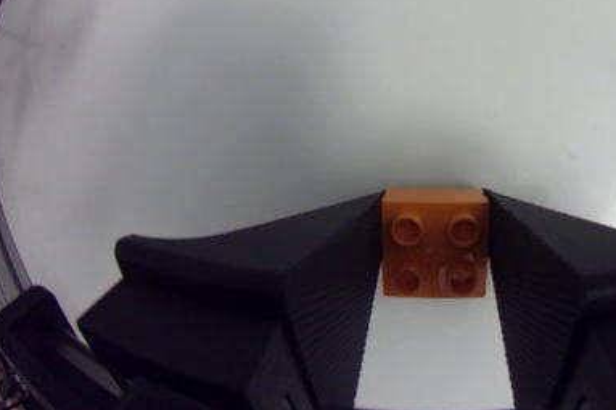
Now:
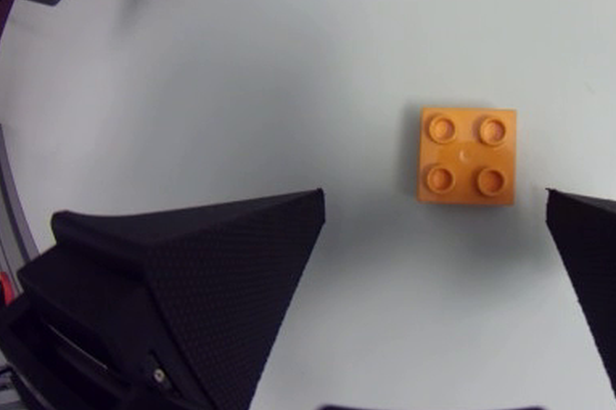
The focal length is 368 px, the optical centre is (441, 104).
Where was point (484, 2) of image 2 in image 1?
[451, 54]
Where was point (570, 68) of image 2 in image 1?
[549, 131]
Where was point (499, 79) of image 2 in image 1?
[467, 147]
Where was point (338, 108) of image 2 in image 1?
[295, 178]
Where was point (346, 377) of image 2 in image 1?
out of view
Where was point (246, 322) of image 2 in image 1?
on the gripper
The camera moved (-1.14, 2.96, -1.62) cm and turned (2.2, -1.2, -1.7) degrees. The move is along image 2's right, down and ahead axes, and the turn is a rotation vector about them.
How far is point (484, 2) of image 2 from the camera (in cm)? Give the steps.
In image 1: (451, 54)
Lens distortion: small
Corrected for the turn = (451, 54) rotated by (-2.2, 1.2, 1.7) degrees = (460, 69)
Shift in y = 69 − 2 = 67 px
Pixels from centre = 69 − 104 = -35 px
Depth = (focal length × move down − pixels from centre × move ahead) ÷ shift = (368 × 2.96 − (-35) × (-1.62)) ÷ 67 = (1089.28 − 56.7) ÷ 67 = 1032.58 ÷ 67 = 15.4 cm
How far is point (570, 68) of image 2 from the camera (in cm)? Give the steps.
In image 1: (549, 131)
Lens distortion: small
Corrected for the turn = (549, 131) rotated by (-2.2, 1.2, 1.7) degrees = (557, 149)
Shift in y = 149 − 68 = 81 px
Pixels from centre = 149 − 104 = 45 px
Depth = (focal length × move down − pixels from centre × move ahead) ÷ shift = (368 × 2.96 − 45 × (-1.62)) ÷ 81 = (1089.28 − (-72.9)) ÷ 81 = 1162.18 ÷ 81 = 14.3 cm
